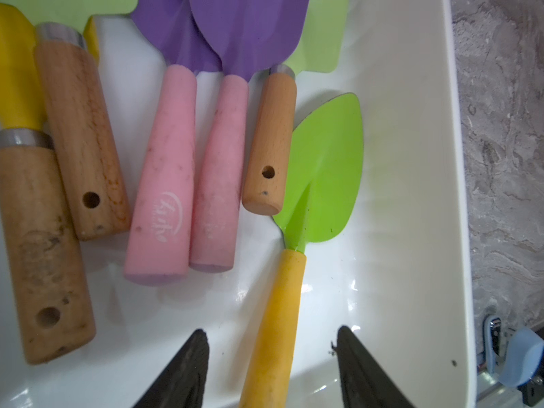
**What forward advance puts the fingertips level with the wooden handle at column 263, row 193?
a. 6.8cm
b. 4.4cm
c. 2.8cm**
b

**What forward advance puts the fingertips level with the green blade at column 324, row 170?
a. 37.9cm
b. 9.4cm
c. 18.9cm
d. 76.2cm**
b

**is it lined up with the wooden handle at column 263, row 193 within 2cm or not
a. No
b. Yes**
a

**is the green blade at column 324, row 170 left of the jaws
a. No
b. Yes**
a

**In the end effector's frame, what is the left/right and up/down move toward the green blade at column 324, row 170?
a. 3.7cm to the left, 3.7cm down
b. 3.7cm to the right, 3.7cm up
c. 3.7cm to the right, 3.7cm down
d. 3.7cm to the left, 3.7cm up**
b

